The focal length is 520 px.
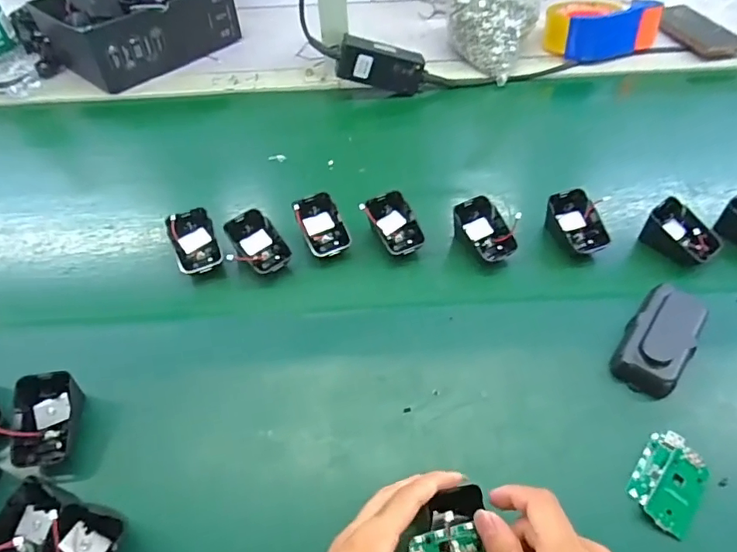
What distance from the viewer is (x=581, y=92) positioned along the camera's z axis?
2.673ft

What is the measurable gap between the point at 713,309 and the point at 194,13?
77.3 centimetres

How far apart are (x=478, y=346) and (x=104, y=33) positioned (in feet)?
2.10

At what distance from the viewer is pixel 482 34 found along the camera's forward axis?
73.0 centimetres

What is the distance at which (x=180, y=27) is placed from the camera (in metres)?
0.77

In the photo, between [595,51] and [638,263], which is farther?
[595,51]

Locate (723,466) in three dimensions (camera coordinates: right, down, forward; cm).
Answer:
(27.3, 14.7, 39.9)

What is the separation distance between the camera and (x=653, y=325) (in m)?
0.44

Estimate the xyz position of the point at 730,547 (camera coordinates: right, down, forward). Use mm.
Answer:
(261, 196, 374)

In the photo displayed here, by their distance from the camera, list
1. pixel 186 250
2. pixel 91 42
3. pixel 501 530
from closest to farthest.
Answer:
pixel 501 530
pixel 186 250
pixel 91 42

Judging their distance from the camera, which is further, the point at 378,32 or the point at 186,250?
the point at 378,32

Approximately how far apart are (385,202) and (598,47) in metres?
0.47

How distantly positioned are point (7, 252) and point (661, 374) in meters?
0.66

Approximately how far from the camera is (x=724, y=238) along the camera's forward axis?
0.54m

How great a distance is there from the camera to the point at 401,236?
0.54 m

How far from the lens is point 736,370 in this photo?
0.44 metres

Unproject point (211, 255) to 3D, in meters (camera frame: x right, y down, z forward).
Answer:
(-0.162, -0.021, 0.534)

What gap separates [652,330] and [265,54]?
0.69 m

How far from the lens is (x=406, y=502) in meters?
0.32

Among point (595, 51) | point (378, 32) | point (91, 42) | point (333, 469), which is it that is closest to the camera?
point (333, 469)

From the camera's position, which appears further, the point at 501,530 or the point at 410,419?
the point at 410,419

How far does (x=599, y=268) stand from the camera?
0.54 meters

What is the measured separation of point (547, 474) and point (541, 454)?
16 millimetres
